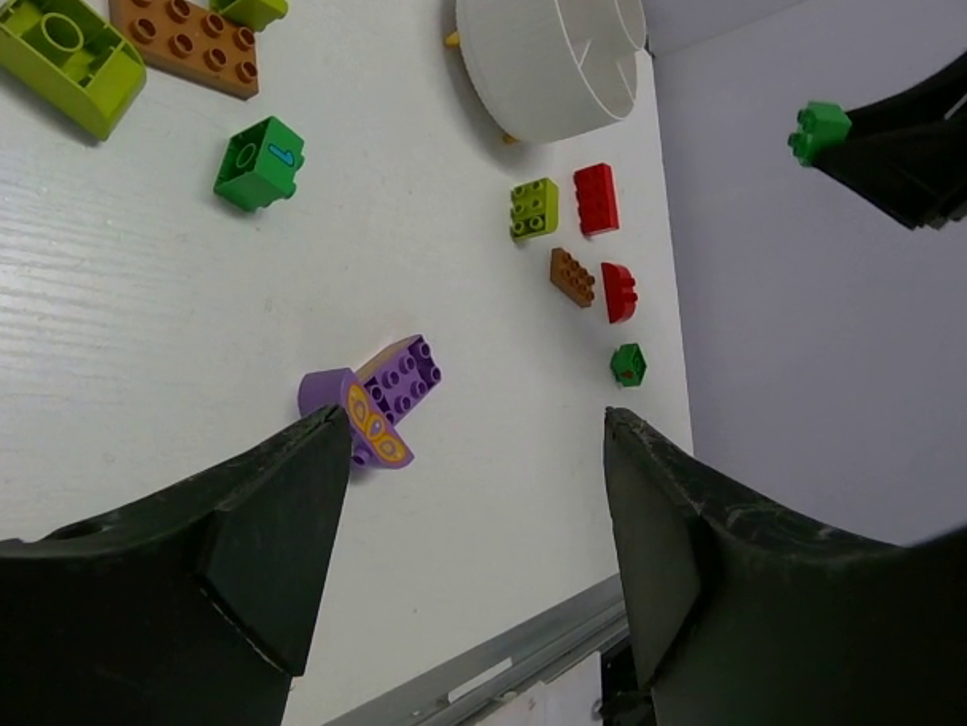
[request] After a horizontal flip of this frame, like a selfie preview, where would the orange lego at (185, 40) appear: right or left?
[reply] right
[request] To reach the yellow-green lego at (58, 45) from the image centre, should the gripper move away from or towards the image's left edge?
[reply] towards
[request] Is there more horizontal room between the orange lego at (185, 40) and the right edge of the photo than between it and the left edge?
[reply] yes
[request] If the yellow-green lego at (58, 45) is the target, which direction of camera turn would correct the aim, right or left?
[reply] left
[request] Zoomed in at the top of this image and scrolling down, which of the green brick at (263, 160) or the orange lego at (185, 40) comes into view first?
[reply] the orange lego
